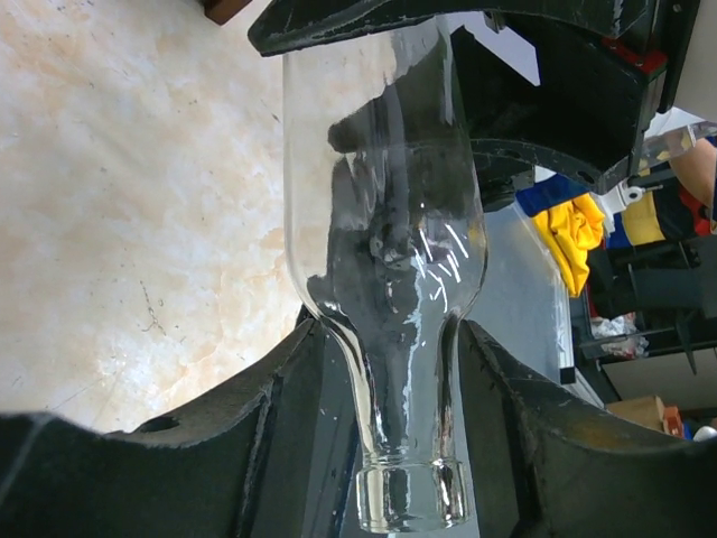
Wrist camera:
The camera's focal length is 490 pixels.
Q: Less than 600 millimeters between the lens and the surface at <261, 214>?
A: yep
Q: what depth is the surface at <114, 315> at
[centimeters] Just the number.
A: 25.5
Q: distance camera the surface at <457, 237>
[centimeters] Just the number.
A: 13.6
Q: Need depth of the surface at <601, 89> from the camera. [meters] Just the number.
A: 0.157
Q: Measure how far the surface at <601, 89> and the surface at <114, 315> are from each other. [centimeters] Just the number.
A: 24.4
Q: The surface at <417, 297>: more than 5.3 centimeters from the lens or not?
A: yep
